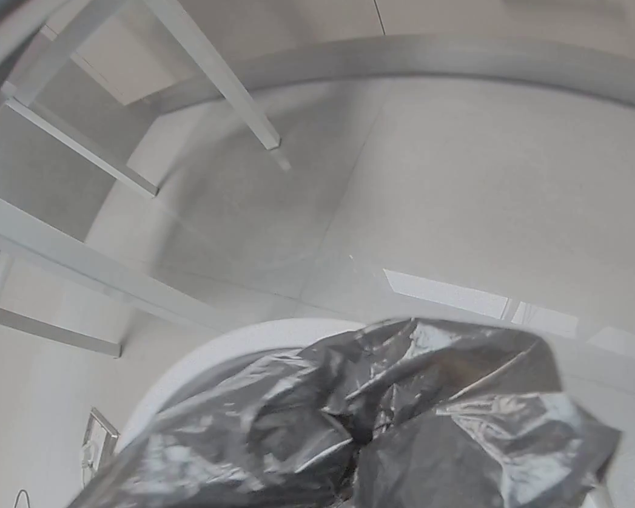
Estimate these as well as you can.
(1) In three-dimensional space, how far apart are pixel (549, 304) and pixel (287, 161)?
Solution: Straight line: 46.9 centimetres.
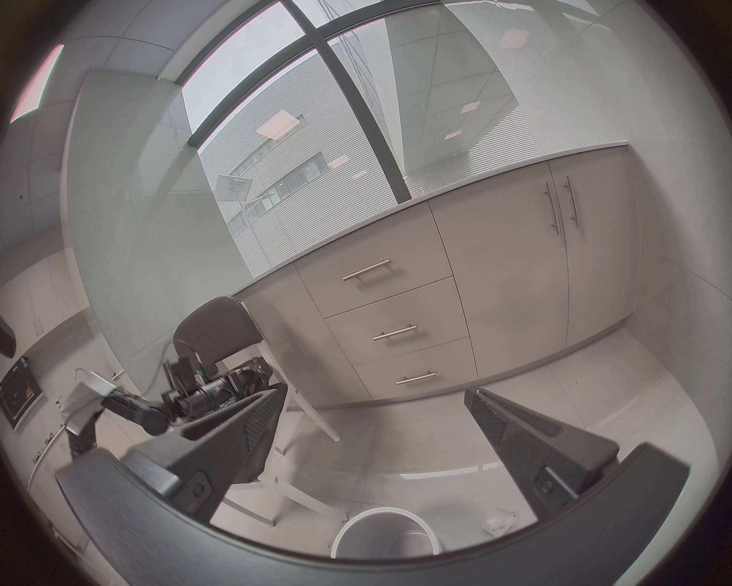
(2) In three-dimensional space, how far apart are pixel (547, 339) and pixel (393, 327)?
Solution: Straight line: 56.5 centimetres.
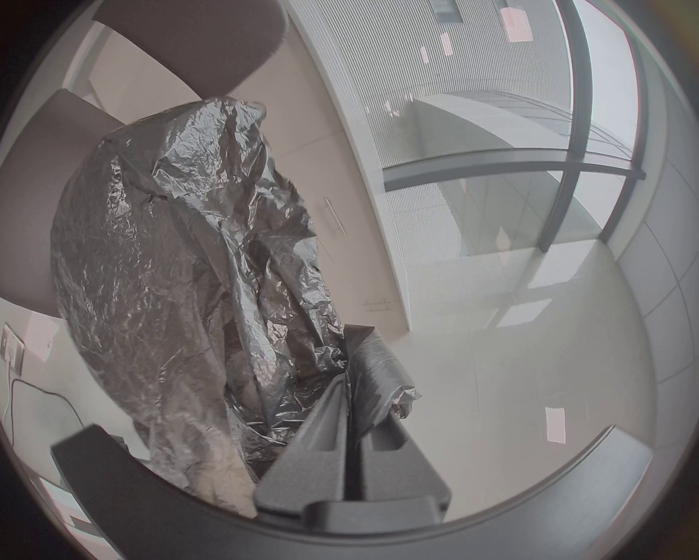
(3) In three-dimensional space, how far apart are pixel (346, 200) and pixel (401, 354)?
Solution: Straight line: 105.9 centimetres.
